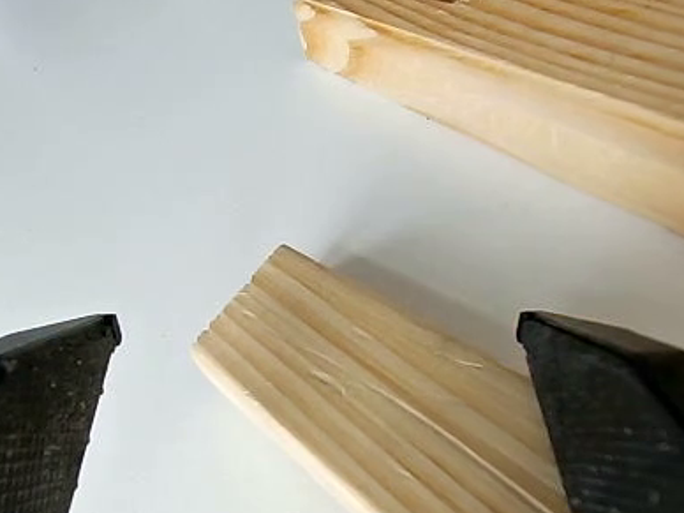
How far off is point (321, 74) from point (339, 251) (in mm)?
101

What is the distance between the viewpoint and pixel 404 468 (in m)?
0.097

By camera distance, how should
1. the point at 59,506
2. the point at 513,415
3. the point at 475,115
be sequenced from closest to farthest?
1. the point at 59,506
2. the point at 513,415
3. the point at 475,115

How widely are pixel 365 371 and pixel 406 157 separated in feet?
0.277

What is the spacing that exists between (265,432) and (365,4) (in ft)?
0.479

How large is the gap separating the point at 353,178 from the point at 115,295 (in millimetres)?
87

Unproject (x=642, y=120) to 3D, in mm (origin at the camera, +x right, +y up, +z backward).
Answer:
(64, 29, -122)

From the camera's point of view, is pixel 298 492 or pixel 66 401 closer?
pixel 66 401

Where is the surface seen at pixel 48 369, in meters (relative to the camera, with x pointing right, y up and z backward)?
(-0.041, -0.016, -0.072)

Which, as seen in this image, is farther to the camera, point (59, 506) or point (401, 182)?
point (401, 182)

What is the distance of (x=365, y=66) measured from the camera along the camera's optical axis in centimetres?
19.9

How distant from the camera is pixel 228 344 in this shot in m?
0.126

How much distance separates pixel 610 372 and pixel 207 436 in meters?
0.092

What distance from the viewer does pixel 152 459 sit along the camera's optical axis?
0.126 m

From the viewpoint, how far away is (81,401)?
8.1cm

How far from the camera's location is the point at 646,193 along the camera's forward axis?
13.2 cm

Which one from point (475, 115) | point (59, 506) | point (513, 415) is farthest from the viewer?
point (475, 115)

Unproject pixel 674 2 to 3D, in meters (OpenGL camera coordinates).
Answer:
(0.080, 0.061, -0.141)

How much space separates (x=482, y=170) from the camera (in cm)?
16.1

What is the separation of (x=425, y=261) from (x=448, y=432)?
0.054 m

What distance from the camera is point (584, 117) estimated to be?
134 millimetres

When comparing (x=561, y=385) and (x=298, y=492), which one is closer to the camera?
(x=561, y=385)

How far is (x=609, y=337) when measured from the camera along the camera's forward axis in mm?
77
